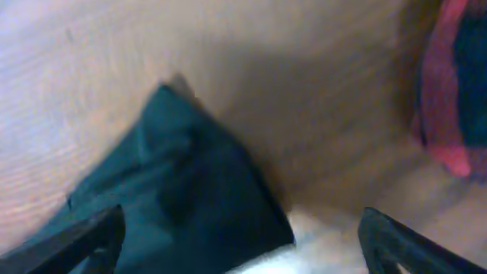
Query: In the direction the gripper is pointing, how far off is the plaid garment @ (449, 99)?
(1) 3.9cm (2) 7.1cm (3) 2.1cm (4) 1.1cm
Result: 3
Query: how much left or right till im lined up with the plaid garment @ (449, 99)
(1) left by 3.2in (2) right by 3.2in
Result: 2
